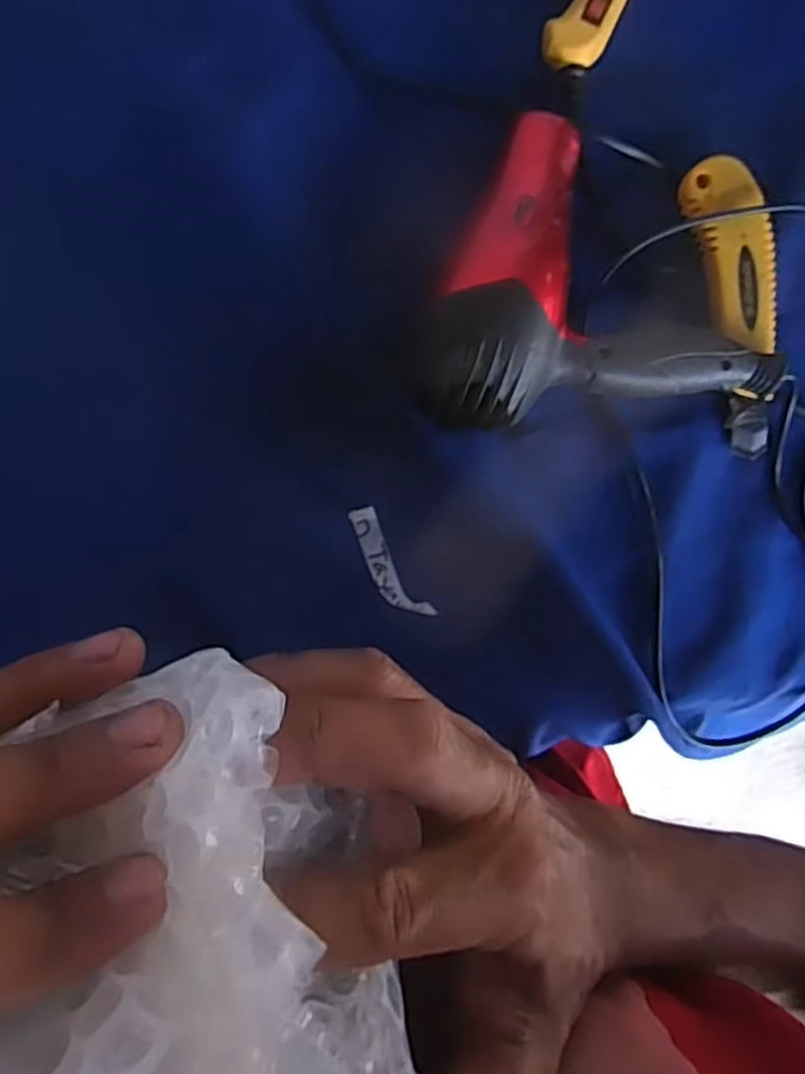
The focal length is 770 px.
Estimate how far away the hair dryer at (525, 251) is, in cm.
36.6
